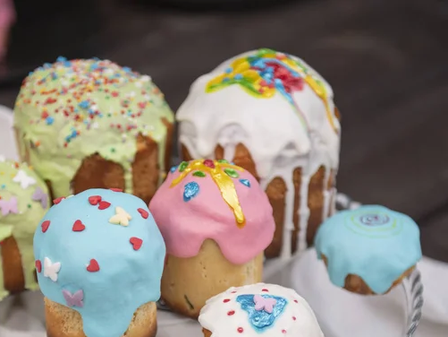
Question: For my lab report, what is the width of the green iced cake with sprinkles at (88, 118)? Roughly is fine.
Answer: About 11 cm across.

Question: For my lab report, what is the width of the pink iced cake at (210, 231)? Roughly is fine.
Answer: About 8 cm across.

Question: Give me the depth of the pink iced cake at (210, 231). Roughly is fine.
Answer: Maybe 83 cm.

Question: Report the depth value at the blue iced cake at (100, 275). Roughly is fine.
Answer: 78 cm, roughly.

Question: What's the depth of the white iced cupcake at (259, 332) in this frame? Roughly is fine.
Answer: Somewhere near 78 cm.

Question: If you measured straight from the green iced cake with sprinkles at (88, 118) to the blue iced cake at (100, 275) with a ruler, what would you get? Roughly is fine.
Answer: 16 cm or so.

